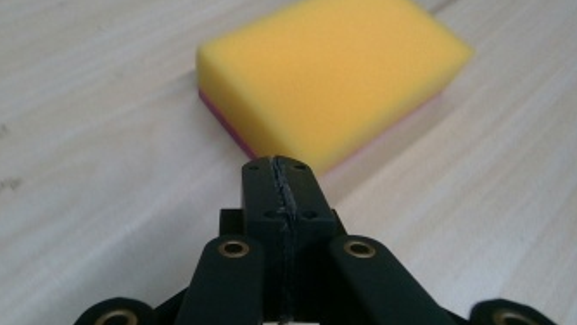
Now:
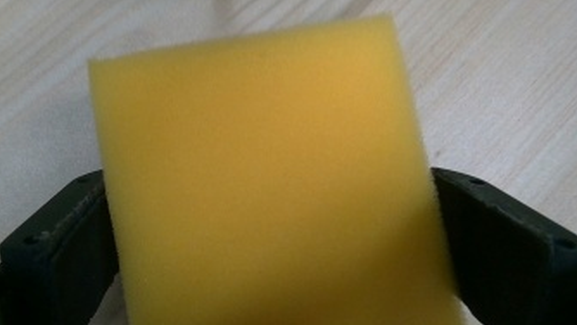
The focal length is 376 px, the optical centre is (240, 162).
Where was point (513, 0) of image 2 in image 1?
[510, 21]
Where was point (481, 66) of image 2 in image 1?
[499, 45]
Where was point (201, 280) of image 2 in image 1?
[387, 71]
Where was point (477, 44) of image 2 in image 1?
[495, 36]
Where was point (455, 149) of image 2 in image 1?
[494, 78]
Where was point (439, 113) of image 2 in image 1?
[482, 61]
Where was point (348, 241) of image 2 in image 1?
[454, 67]
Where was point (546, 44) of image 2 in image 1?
[533, 40]
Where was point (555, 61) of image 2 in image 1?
[540, 47]
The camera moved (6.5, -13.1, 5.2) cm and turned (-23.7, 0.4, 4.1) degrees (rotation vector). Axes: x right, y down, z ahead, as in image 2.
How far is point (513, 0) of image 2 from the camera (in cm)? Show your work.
Same point in image 1: (510, 21)
Lens distortion: small
Corrected for the turn = (510, 21) rotated by (23.7, -0.4, -4.1) degrees = (571, -231)
Parallax in y = -231 - 0 = -231 px
Pixels from centre = -231 - 162 = -393 px
Depth = (focal length * move down - pixels from centre * move ahead) / parallax = (376 * (-13.1) - (-393) * 5.2) / (-231) = (-4925.6 - (-2043.6)) / (-231) = -2882 / (-231) = 12.5 cm
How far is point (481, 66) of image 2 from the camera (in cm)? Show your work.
Same point in image 1: (499, 45)
Lens distortion: small
Corrected for the turn = (499, 45) rotated by (23.7, -0.4, -4.1) degrees = (549, -190)
Parallax in y = -190 - 66 = -256 px
Pixels from centre = -190 - 162 = -352 px
Depth = (focal length * move down - pixels from centre * move ahead) / parallax = (376 * (-13.1) - (-352) * 5.2) / (-256) = (-4925.6 - (-1830.4)) / (-256) = -3095.2 / (-256) = 12.1 cm
